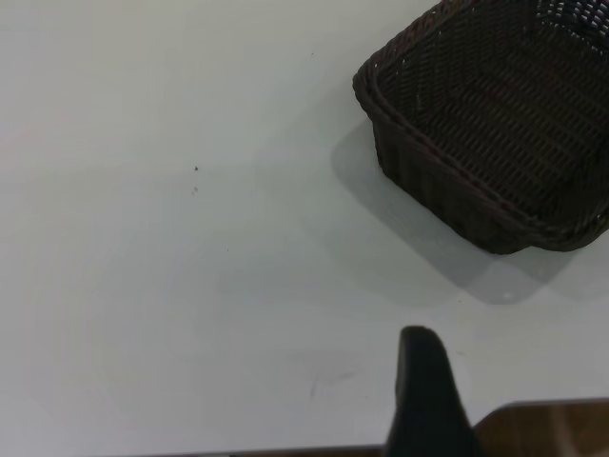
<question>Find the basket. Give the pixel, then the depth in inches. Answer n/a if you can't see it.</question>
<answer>(495,114), 20.0 inches</answer>
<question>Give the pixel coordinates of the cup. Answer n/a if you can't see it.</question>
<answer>n/a</answer>
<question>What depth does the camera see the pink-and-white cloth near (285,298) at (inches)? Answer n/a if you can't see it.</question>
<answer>n/a</answer>
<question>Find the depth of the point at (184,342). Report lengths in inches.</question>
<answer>17.0 inches</answer>
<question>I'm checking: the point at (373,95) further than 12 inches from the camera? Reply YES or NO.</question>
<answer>YES</answer>
